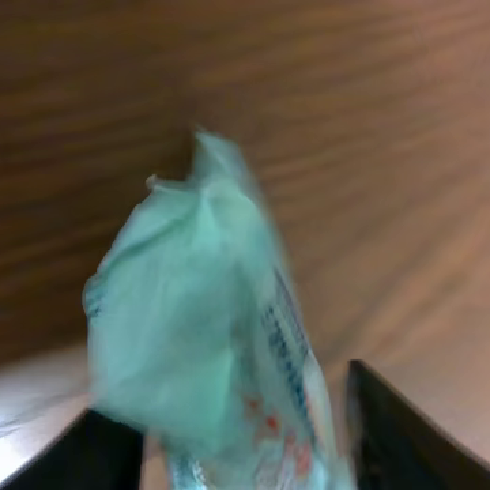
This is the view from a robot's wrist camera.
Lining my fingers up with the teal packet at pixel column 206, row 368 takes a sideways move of 6 mm left.
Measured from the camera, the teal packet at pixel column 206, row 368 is 91 mm away.
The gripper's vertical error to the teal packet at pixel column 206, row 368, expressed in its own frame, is 10 mm up.
